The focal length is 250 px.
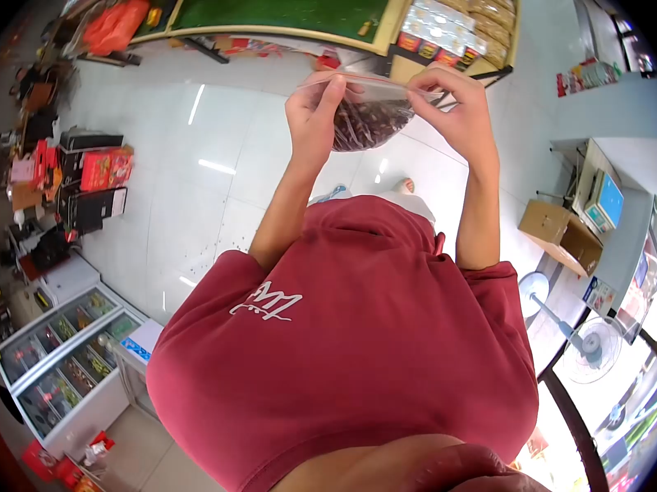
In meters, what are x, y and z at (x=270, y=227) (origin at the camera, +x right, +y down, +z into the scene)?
(-0.089, -0.029, 0.381)

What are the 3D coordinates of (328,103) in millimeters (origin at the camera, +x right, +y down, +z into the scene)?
(1, -160, 251)

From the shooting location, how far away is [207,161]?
1.680 m

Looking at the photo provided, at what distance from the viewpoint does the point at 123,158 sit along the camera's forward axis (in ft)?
5.359

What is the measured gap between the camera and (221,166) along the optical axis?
168.5 cm

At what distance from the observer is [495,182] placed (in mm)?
277

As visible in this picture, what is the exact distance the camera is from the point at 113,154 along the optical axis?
1626 millimetres

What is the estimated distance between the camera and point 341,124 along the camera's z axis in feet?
1.017

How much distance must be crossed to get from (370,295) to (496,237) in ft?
0.789

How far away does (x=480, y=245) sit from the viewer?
360mm

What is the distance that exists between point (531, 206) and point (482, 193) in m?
1.858

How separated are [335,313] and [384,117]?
261mm

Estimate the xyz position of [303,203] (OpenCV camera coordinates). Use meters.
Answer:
(-0.037, -0.063, 0.371)

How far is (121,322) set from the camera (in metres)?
2.044

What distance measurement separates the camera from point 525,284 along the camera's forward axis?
5.329 ft
